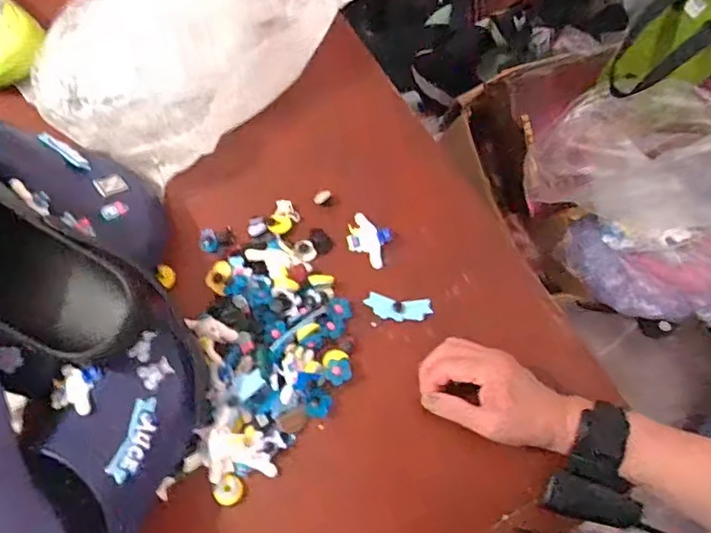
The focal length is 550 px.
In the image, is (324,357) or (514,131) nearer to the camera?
(324,357)

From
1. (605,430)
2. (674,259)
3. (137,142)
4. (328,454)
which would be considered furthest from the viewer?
(674,259)

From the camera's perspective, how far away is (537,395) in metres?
0.460

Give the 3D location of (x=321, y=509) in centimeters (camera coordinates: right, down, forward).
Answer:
(-3.2, 21.0, 48.5)

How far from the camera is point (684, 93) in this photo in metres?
0.689

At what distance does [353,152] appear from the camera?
0.601 meters

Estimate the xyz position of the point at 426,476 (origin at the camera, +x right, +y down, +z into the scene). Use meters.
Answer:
(0.058, 0.178, 0.479)

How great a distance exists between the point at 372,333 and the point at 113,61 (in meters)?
0.380

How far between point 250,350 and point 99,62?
1.090 ft

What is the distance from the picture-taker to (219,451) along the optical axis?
483 millimetres

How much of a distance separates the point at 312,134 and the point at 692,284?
634mm

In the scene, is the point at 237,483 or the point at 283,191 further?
the point at 283,191

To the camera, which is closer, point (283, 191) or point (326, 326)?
point (326, 326)

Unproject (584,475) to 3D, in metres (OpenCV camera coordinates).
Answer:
(0.179, 0.165, 0.453)

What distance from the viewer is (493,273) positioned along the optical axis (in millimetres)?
552

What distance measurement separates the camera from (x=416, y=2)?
142.6 centimetres

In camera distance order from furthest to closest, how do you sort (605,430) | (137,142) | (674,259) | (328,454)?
(674,259) > (137,142) > (328,454) > (605,430)

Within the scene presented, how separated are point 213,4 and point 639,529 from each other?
59.8cm

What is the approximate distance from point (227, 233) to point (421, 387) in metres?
0.245

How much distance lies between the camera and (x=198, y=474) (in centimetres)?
48.3

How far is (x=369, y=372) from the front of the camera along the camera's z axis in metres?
0.511

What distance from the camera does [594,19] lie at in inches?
43.13

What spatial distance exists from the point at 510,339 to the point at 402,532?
19.6cm
